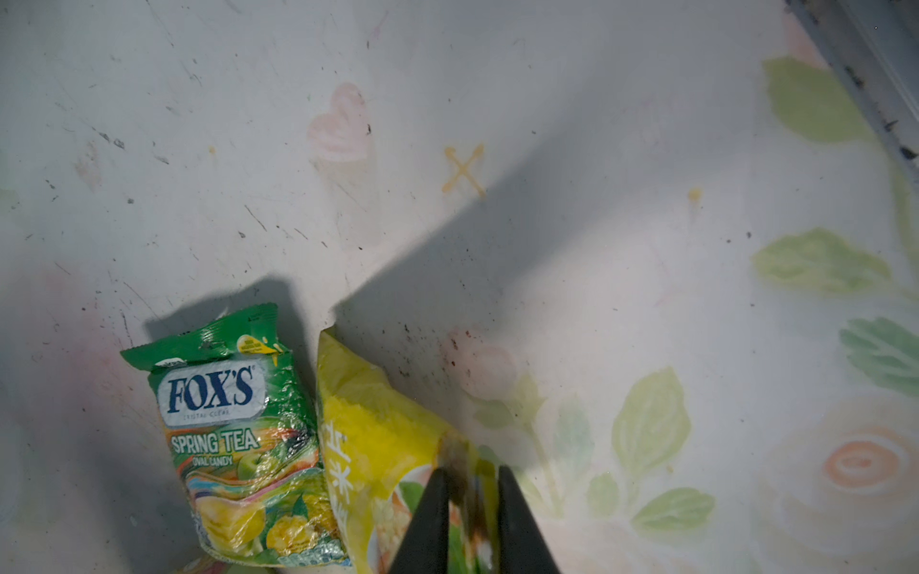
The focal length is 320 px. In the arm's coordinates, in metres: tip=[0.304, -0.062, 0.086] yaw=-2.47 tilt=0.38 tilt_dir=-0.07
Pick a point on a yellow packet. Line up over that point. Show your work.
Yellow packet: at (387, 441)
Spot straight below the gripper: (465, 482)
Error right in the picture ≈ -0.029 m
Error up in the picture ≈ 0.002 m
Picture right, in the arm's axes = (cos(yaw), sin(yaw)) = (cos(-2.47), sin(-2.47)) = (-0.783, -0.622)
Picture up, in the arm's axes = (-sin(yaw), cos(yaw)) = (0.622, -0.783)
Move = error right × picture right + error up × picture up = -0.029 × (-0.783, -0.622) + 0.002 × (0.622, -0.783) = (0.024, 0.016) m
Goal = tip + move = (0.304, -0.062) + (0.024, 0.016) = (0.328, -0.046) m
Length of the move = √(0.024² + 0.016²) = 0.029 m
Lined up before the move (within 0.02 m)? 0.029 ≥ 0.02, so no
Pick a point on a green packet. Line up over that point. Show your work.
Green packet: at (237, 413)
Spot straight below the gripper: (465, 482)
Error right in the picture ≈ -0.148 m
Error up in the picture ≈ -0.030 m, after correcting for the viewing angle (in raw pixels, the point is above the landing spot)
Picture right, in the arm's axes = (cos(yaw), sin(yaw)) = (cos(-2.47), sin(-2.47)) = (-0.783, -0.622)
Picture up, in the arm's axes = (-sin(yaw), cos(yaw)) = (0.622, -0.783)
Move = error right × picture right + error up × picture up = -0.148 × (-0.783, -0.622) + (-0.030) × (0.622, -0.783) = (0.097, 0.116) m
Goal = tip + move = (0.304, -0.062) + (0.097, 0.116) = (0.401, 0.054) m
Length of the move = √(0.097² + 0.116²) = 0.151 m
Lined up before the move (within 0.02 m)? 0.151 ≥ 0.02, so no
